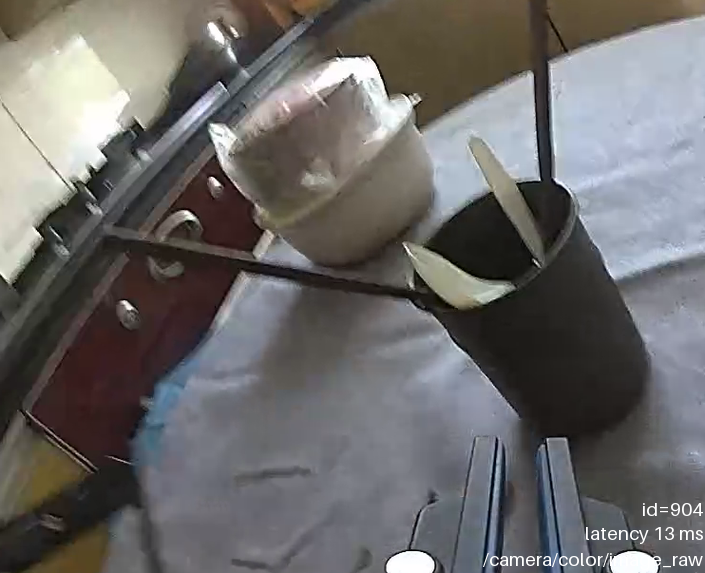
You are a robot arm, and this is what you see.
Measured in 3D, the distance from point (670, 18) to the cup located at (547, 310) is 1007 millimeters.
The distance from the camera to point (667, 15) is 905 millimeters.
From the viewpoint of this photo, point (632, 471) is 225 millimeters away.
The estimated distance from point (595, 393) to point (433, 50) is 1025 millimeters.
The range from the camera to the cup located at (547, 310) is 213 millimeters.
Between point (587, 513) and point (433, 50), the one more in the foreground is point (587, 513).
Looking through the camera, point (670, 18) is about 907 millimeters away.
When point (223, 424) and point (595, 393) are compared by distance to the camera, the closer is point (595, 393).
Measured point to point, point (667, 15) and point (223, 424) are 1023 millimeters apart.
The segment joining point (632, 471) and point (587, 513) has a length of 161 millimeters.
